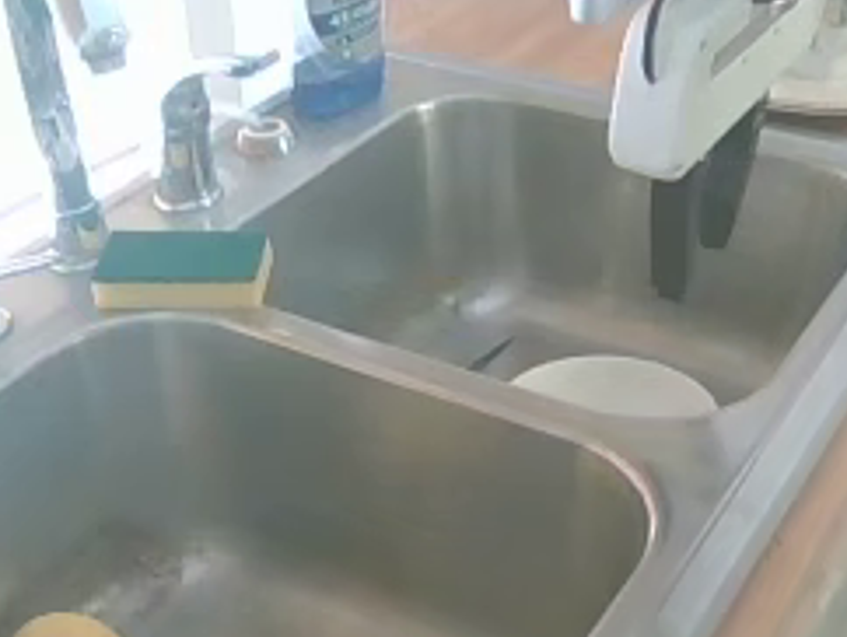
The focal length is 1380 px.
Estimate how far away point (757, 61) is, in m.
0.682
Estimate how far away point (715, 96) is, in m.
0.641
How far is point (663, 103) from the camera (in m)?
0.609
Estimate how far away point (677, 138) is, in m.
0.614
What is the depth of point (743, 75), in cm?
66.9
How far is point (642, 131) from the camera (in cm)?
61.9
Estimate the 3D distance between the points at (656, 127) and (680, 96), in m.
0.019
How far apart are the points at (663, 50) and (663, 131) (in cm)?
3.6
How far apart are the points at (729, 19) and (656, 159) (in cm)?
7.2
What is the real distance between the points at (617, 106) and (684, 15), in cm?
4.9
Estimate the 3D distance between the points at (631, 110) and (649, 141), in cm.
1.6
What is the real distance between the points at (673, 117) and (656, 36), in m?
0.037
